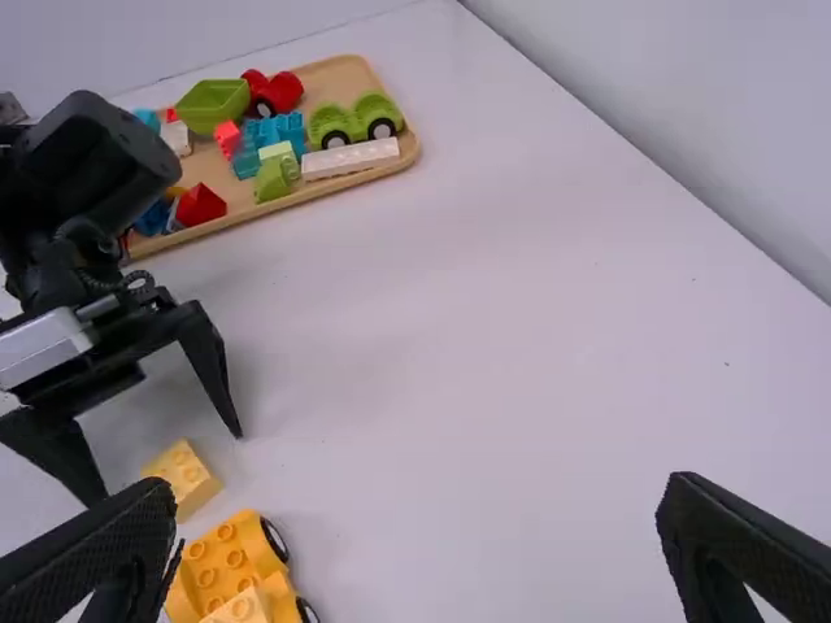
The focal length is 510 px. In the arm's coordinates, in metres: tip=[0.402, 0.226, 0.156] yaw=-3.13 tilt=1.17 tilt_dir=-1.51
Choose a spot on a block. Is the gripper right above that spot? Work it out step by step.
Block: at (195, 486)
Where the gripper would land: below the picture
Gap right in the picture ~ -0.155 m
Gap up in the picture ~ 0.085 m
Picture right, in the arm's axes = (cos(yaw), sin(yaw)) = (cos(-3.13), sin(-3.13)) = (-1.000, -0.012)
Picture up, in the arm's axes = (-sin(yaw), cos(yaw)) = (0.012, -1.000)
Move = gap right * picture right + gap up * picture up = -0.155 * (-1.000, -0.012) + 0.085 * (0.012, -1.000) = (0.156, -0.083) m
Target = tip + move = (0.402, 0.226) + (0.156, -0.083) = (0.558, 0.143) m
Length of the move = sqrt(0.156**2 + (-0.083)**2) = 0.177 m
Lined up (within 0.02 m)? 0.177 >= 0.02, so no
